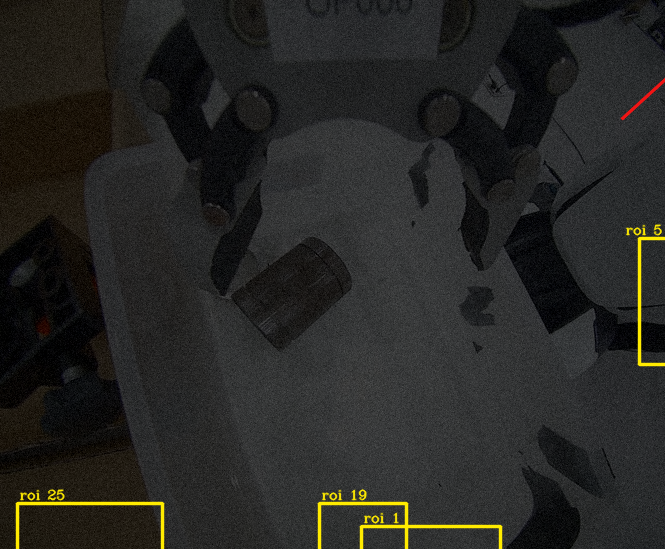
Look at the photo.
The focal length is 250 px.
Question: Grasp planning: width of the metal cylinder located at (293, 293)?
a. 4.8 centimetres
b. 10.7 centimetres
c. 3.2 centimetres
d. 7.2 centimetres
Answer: a

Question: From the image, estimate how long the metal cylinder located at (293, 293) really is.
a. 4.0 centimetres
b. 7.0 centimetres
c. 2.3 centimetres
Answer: b

